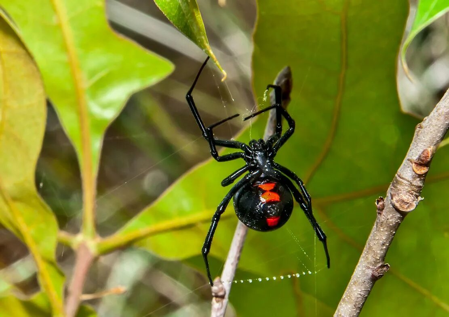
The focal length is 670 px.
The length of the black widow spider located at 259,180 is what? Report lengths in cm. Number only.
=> 3.3
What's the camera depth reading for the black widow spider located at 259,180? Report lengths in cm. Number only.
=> 9.2
